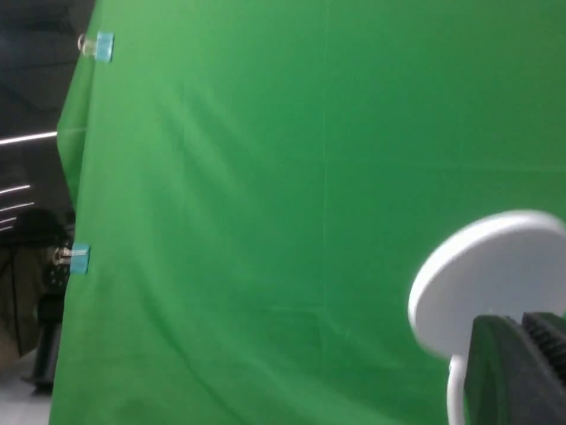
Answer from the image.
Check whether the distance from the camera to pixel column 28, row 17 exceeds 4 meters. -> no
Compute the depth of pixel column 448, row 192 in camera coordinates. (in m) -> 0.658 meters
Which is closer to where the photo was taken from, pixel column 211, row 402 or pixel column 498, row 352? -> pixel column 498, row 352
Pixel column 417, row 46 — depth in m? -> 0.678 meters
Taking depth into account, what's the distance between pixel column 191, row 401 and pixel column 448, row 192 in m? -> 0.411 meters
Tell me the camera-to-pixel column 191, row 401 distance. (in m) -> 0.663 meters
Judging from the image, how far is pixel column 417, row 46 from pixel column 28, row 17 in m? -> 1.869 meters
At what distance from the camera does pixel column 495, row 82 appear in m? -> 0.665 meters
